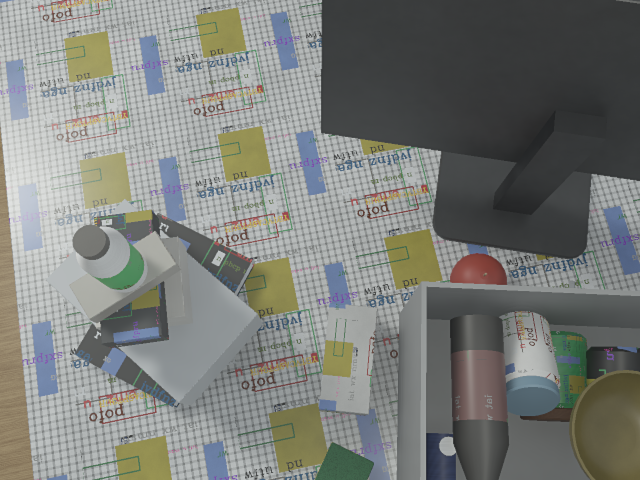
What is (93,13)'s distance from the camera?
1099 millimetres

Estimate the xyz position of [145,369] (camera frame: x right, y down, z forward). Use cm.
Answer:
(-20.9, 15.5, 83.8)

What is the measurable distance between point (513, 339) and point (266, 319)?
0.34 meters

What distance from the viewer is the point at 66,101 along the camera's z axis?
1.06 metres

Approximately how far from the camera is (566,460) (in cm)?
92.0

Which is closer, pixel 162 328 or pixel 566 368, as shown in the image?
pixel 162 328

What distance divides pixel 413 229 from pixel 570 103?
12.85 inches

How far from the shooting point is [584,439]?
31.24 inches

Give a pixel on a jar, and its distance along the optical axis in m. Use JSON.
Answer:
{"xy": [529, 364], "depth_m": 0.788}

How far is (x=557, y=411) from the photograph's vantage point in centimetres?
85.4

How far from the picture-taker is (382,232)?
1005mm

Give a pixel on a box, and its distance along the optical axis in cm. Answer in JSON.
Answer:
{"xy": [112, 300], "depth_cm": 73.8}

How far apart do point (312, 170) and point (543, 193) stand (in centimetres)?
32.7

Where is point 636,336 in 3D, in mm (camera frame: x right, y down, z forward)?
(436, 133, 964)

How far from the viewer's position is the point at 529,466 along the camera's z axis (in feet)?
3.01

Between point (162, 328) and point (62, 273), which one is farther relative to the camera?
point (62, 273)

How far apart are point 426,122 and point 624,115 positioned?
216 millimetres

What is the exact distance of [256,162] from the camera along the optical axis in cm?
103.3

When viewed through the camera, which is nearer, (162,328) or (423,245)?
(162,328)
